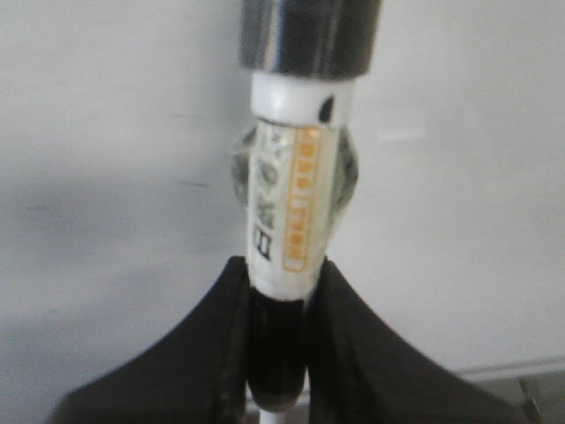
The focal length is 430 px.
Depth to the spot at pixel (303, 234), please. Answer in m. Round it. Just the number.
0.09
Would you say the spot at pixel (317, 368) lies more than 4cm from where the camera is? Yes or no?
yes
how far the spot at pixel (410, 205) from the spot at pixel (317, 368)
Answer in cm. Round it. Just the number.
8
